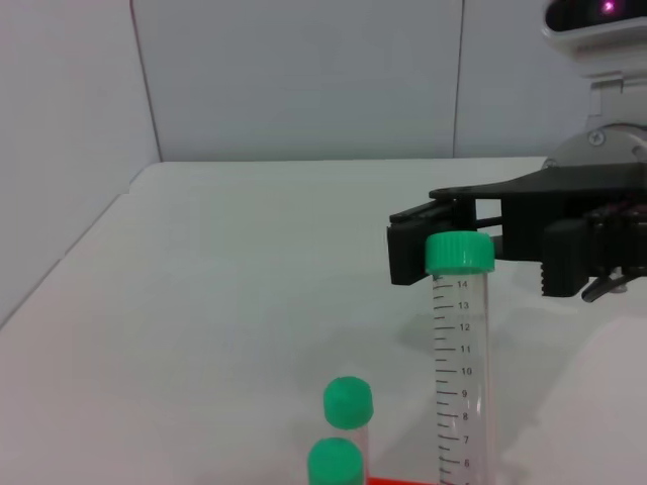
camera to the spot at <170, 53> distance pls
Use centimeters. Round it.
75 centimeters
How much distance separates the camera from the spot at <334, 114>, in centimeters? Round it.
77 centimeters
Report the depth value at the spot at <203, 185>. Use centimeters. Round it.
74 centimeters
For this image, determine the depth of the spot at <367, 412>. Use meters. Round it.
0.25 meters
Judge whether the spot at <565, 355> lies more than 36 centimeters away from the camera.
Yes
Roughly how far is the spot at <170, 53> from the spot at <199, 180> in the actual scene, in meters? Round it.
0.16 meters
